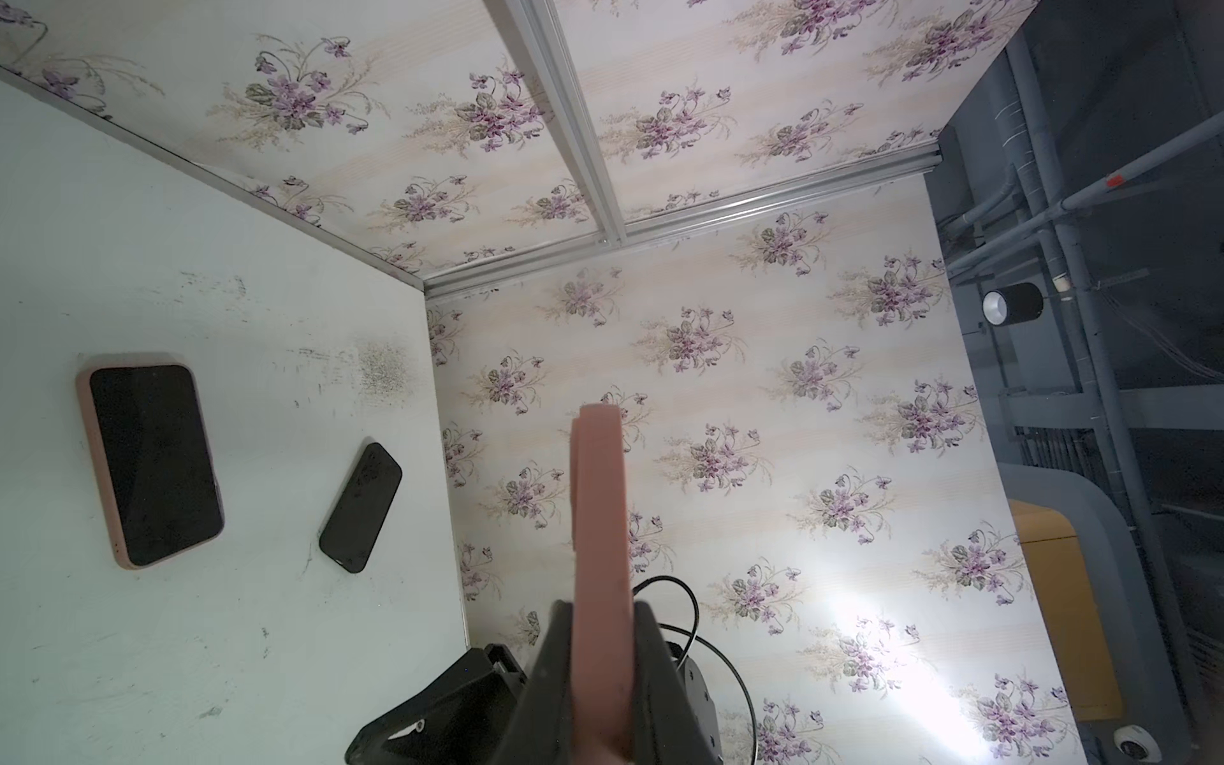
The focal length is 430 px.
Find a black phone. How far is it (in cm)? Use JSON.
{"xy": [354, 524], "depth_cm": 54.6}
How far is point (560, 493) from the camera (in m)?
0.842
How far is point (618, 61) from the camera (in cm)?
48.8
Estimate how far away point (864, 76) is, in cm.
57.3
